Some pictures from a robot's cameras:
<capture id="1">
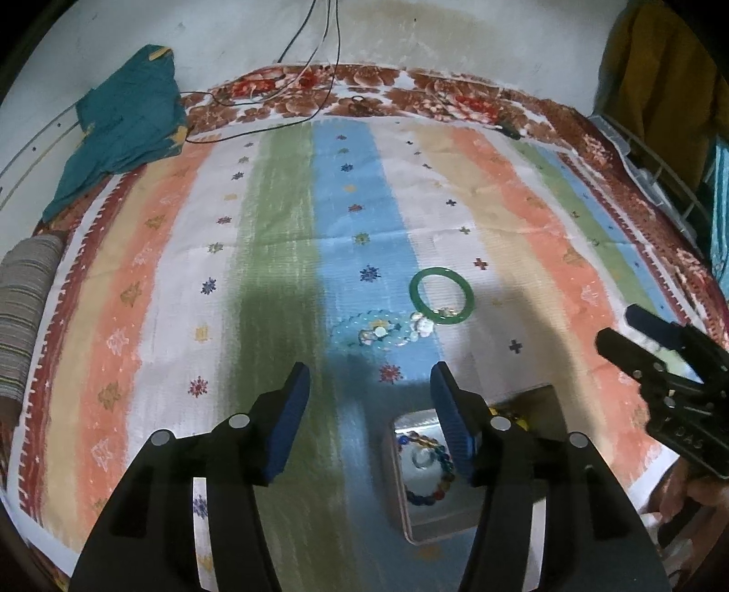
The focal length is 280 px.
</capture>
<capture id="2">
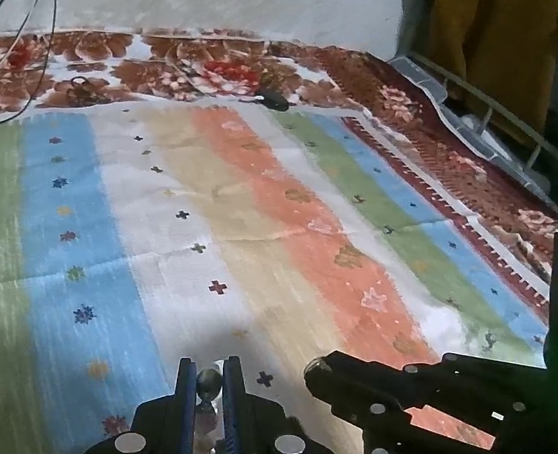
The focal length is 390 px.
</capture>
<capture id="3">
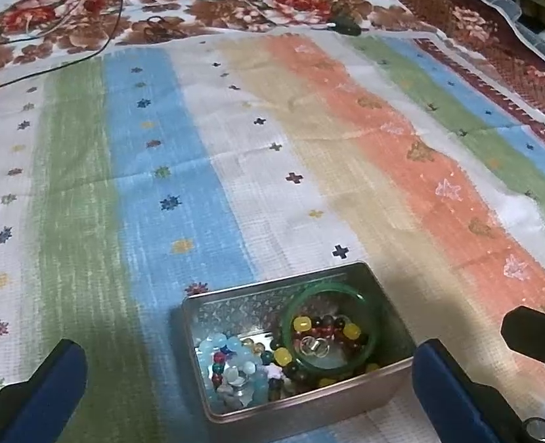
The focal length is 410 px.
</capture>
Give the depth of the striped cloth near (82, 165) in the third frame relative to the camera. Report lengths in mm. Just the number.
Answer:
455
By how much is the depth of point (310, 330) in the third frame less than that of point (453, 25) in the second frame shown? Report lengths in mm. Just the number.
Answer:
733
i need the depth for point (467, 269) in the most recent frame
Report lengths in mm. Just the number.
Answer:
385
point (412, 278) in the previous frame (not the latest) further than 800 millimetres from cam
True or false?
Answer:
false
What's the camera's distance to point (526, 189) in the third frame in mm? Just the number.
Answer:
503
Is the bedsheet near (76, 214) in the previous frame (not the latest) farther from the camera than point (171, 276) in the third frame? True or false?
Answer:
true
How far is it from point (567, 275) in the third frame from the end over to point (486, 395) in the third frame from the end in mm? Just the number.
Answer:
248
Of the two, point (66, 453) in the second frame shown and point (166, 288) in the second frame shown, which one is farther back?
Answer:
point (166, 288) in the second frame shown
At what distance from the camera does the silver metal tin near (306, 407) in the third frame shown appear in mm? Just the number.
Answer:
225
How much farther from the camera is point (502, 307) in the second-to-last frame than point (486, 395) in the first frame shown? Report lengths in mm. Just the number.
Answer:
305
